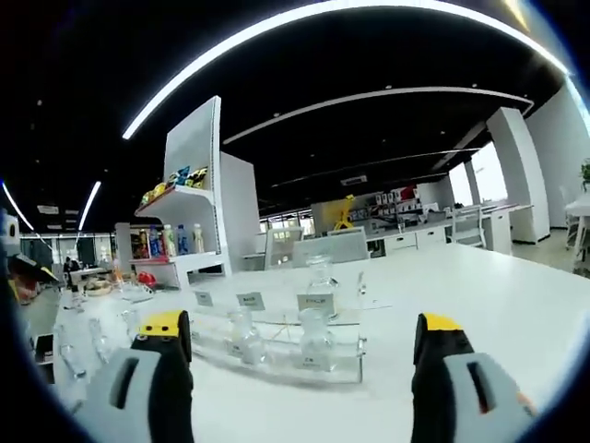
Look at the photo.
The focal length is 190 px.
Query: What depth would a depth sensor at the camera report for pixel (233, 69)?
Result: about 168.2 cm
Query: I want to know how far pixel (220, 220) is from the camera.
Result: about 114.9 cm
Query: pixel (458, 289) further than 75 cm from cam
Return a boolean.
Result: false
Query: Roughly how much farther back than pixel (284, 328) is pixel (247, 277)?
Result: about 78.4 cm
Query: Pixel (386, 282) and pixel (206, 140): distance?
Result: about 136.6 cm
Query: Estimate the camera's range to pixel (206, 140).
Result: about 117.1 cm
